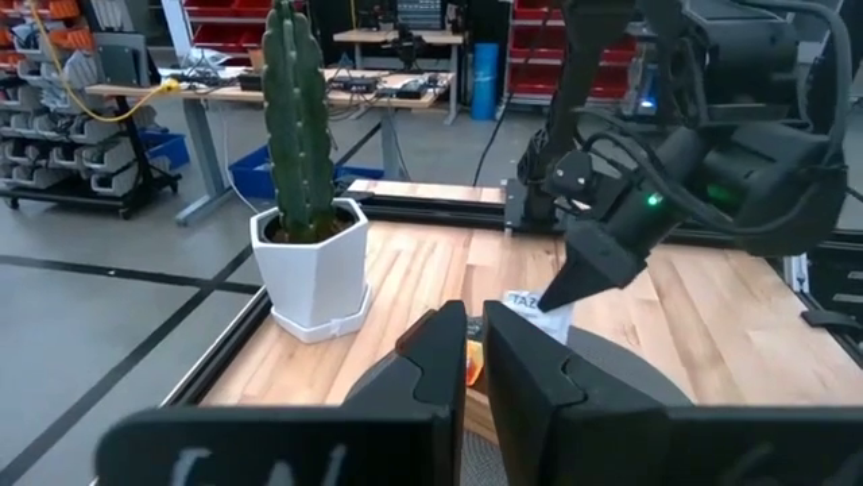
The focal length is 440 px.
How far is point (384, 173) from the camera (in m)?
2.421
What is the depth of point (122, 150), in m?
2.604
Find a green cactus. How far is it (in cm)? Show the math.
Pixel: (294, 87)
Edges: (265, 124), (327, 118)
Apparent size = sqrt((327 - 265)^2 + (124 - 118)^2) = 62 px
Real size ≈ 6.1 cm
Distance from the camera = focal length * real size / apparent size = 440 * 6.1 / 62 = 43.3 cm
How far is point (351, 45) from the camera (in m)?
4.360
